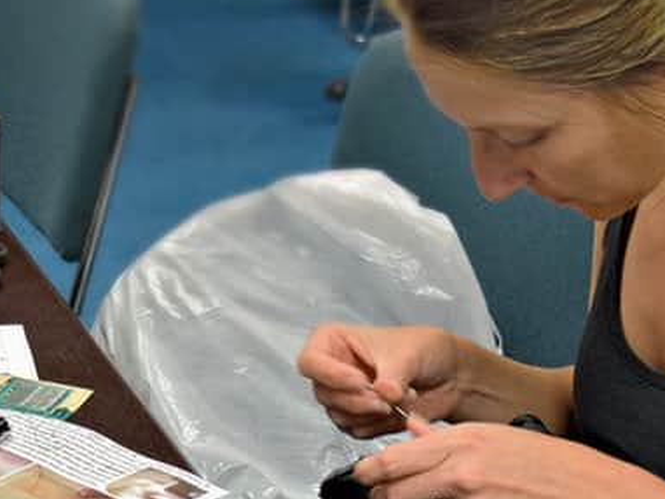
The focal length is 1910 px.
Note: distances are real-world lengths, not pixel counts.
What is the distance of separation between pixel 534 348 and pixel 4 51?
89 cm

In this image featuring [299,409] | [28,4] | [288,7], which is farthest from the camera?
[288,7]

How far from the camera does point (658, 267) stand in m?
1.44

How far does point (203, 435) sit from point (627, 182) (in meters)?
0.77

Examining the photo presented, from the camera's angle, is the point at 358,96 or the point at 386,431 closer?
the point at 386,431

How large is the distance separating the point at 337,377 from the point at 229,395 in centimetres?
50

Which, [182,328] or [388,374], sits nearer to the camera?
[388,374]

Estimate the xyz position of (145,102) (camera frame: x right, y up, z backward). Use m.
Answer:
(-0.44, 0.35, -4.49)

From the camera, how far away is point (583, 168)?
130 centimetres

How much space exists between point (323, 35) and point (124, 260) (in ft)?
5.27

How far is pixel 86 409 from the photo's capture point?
1.44m

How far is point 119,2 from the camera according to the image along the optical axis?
2187 millimetres

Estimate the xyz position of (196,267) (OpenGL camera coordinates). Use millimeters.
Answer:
(-149, -20, -2090)

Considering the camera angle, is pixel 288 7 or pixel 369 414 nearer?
pixel 369 414

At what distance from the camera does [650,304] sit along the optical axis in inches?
57.0

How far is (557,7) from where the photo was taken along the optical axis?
1231mm

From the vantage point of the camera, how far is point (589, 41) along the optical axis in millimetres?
1235

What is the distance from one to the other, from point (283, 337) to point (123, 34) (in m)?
0.40

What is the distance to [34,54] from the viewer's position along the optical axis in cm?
237

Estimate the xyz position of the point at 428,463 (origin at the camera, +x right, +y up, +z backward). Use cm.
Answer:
(7, -15, -132)

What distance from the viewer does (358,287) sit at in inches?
81.9

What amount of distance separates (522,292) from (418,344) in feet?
1.29

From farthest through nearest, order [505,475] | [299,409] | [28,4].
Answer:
1. [28,4]
2. [299,409]
3. [505,475]
